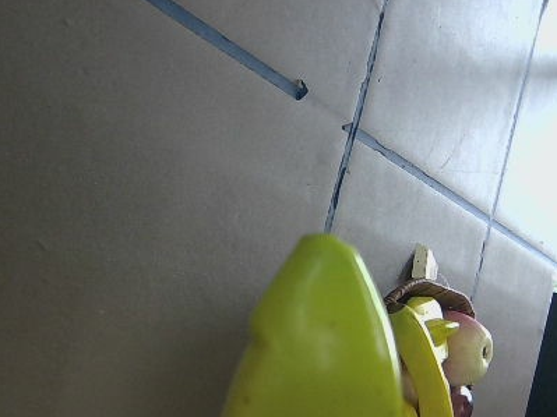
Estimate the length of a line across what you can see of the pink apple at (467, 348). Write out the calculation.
Actual size ≈ 7.4 cm
Edge pixels: (467, 384), (468, 316)
Size in pixels = √((468 - 467)² + (384 - 316)²) = 68 px
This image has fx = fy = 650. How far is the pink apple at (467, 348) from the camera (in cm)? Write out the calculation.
Depth = focal length × actual size / size in pixels = 650 × 7.4 / 68 = 70.7 cm
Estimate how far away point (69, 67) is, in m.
0.364
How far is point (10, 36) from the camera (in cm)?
33.6
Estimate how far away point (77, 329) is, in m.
0.395
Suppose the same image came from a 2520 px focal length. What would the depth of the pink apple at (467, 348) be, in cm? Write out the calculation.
Depth = focal length × actual size / size in pixels = 2520 × 7.4 / 68 = 274.2 cm
